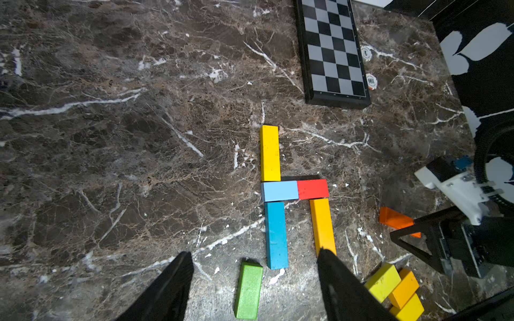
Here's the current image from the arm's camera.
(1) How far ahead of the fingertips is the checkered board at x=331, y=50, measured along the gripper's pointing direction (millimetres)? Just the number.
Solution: 369
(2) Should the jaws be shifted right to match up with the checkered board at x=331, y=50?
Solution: yes
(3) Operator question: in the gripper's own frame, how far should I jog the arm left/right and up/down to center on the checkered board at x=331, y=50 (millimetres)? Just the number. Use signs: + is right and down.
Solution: (165, -102)
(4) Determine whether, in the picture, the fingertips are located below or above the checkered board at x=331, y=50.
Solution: below
